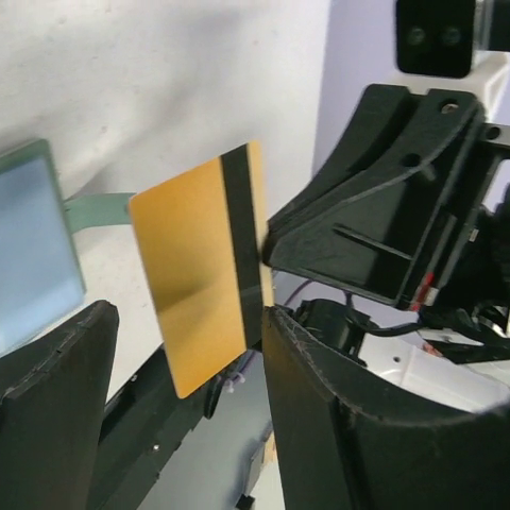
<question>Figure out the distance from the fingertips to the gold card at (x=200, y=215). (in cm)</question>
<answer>3.2</answer>
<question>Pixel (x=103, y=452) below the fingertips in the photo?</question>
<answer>yes</answer>
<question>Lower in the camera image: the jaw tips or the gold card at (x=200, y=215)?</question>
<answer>the jaw tips</answer>
